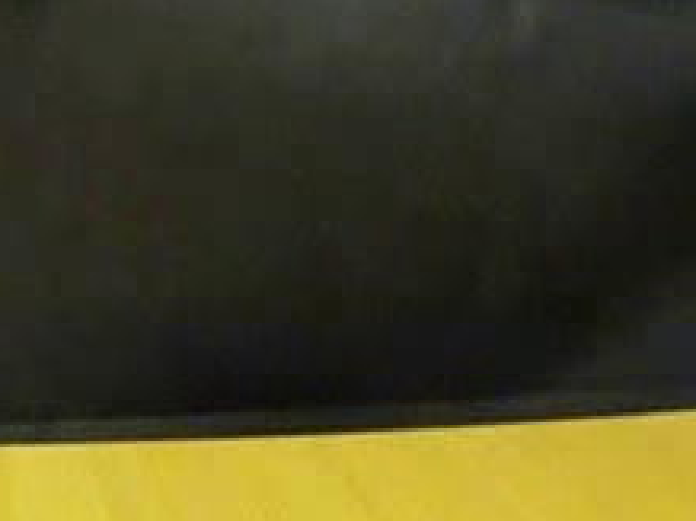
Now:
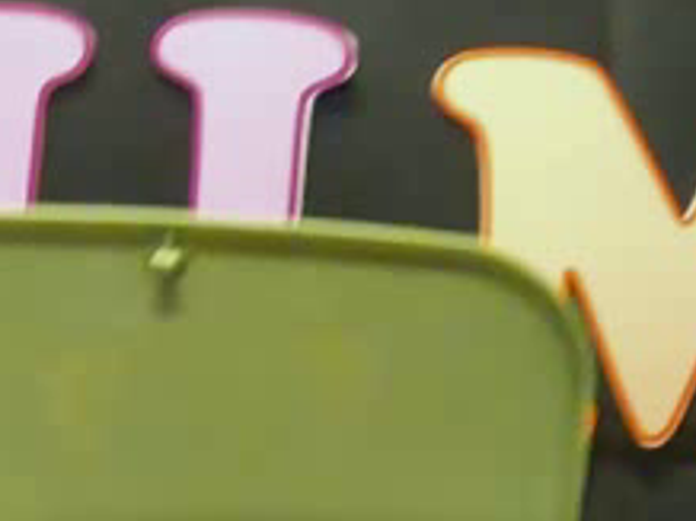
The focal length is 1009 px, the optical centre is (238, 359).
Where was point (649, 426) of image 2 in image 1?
out of view
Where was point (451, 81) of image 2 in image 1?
out of view
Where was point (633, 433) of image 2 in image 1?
out of view
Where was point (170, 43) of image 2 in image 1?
out of view
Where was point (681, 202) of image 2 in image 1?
out of view
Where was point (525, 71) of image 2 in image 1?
out of view
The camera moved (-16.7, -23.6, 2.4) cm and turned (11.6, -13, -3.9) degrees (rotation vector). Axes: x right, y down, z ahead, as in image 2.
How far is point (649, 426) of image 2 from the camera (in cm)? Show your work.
Match in image 1: out of view, so can't triangulate
Depth by eye ≈ 60.2 cm
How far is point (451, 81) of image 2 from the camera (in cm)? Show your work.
Match in image 1: out of view, so can't triangulate
Depth by eye ≈ 59.3 cm
